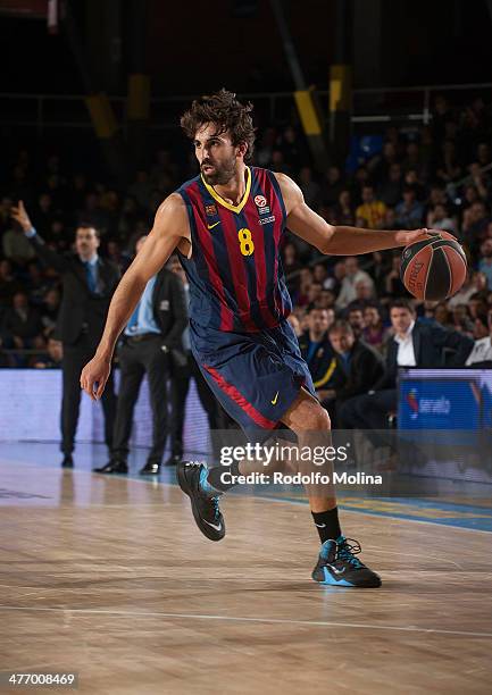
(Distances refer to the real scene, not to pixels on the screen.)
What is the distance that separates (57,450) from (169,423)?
6.43 feet

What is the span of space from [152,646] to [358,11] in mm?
18960

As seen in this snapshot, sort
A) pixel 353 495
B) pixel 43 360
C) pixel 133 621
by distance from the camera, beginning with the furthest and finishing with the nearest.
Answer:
pixel 43 360, pixel 353 495, pixel 133 621

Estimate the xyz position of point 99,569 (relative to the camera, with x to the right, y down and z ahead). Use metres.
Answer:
(-0.66, 1.01, 5.66)

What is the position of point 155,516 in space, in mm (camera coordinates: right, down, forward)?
(-564, 1048, 7742)

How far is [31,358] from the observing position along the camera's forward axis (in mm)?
15492

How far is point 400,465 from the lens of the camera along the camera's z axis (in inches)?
403

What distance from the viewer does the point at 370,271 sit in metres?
16.0

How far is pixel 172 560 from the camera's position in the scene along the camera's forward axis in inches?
235

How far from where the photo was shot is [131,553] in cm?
616

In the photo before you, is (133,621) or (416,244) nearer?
(133,621)

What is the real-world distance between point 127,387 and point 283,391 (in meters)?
5.71

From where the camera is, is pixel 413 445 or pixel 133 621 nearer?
pixel 133 621

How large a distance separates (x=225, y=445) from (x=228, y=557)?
5.30 meters

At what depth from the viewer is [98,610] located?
15.3ft

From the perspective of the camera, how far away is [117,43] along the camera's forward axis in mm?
23344

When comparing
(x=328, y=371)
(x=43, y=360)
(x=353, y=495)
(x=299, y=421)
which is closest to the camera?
(x=299, y=421)

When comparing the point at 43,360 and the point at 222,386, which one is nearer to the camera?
the point at 222,386

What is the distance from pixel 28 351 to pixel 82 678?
11.8 metres

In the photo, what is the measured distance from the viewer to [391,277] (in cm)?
1447

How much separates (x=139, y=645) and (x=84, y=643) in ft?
0.60

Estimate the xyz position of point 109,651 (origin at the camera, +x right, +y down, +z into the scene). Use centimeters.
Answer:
(-43, 96, 396)

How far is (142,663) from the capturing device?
3.79 meters
